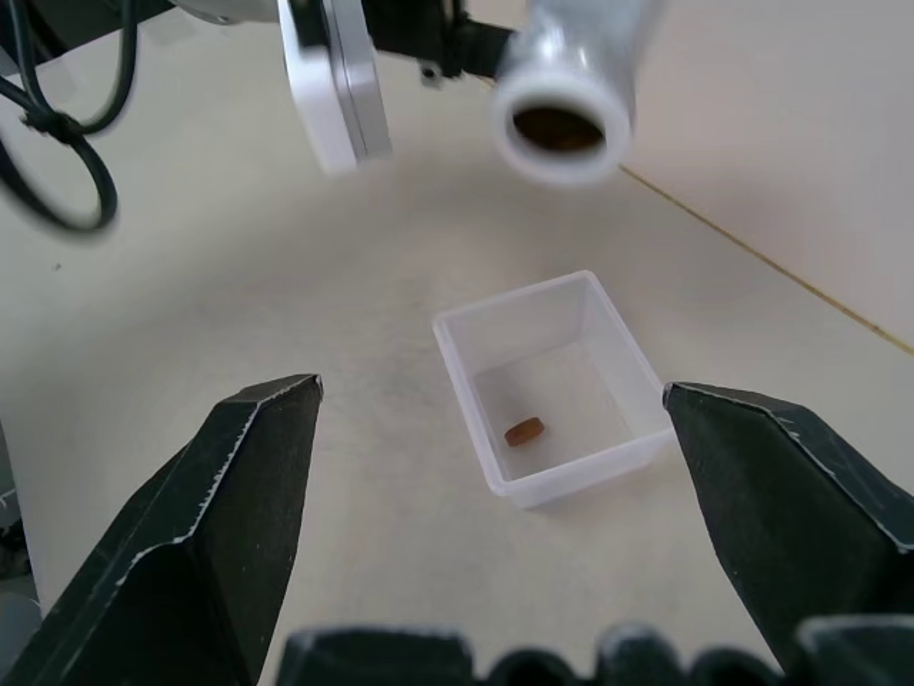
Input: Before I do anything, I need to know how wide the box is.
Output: Close to 81mm.
